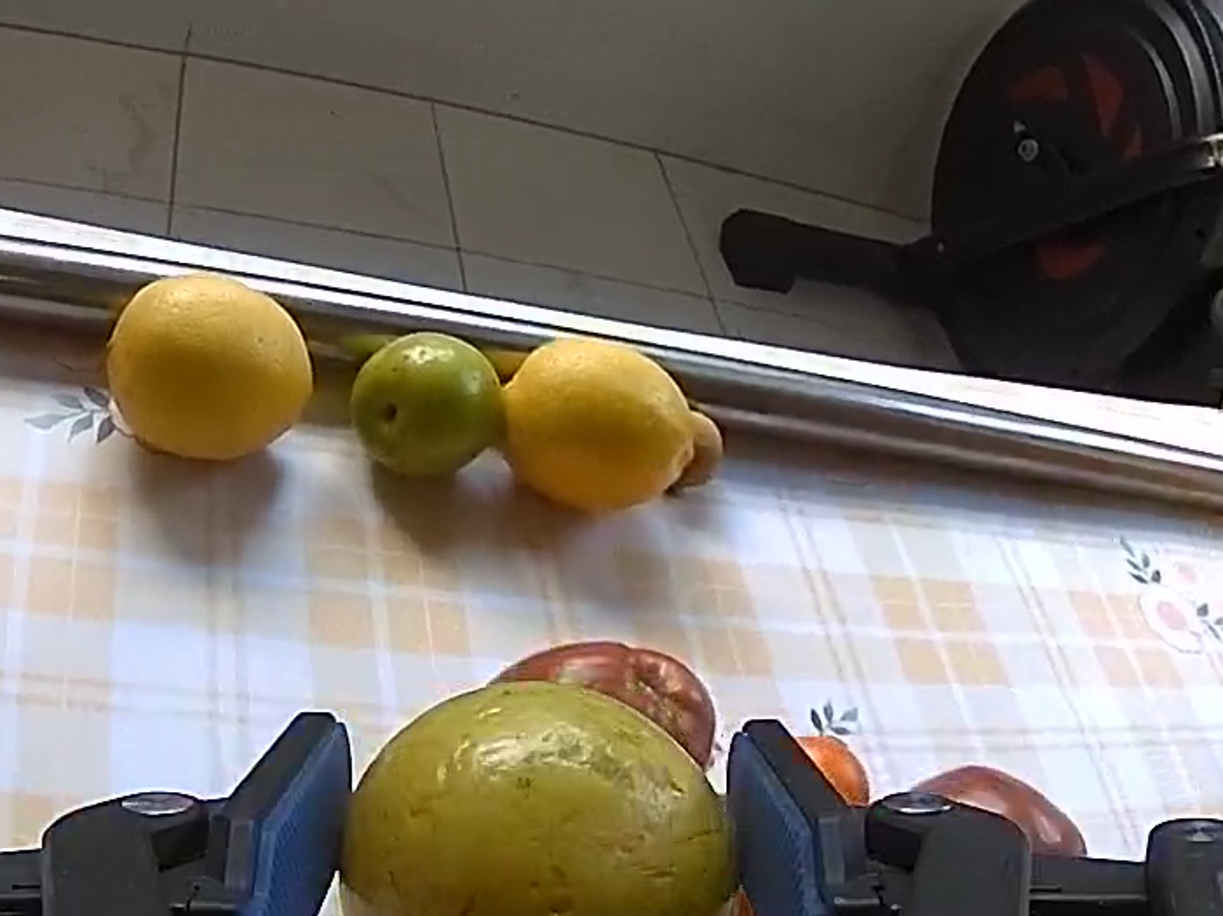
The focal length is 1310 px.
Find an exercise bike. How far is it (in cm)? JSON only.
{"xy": [1131, 136], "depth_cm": 123.5}
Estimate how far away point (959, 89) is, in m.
1.61
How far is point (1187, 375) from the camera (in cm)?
119.1
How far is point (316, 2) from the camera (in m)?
1.41
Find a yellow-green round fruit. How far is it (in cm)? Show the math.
Location: (425, 396)
Edge pixels: (351, 404), (500, 404)
Span in pixels = 500 - 351 = 149 px
Real span ≈ 4.7 cm
Depth = focal length · real span / span in pixels = 1310 · 4.7 / 149 = 41.3 cm
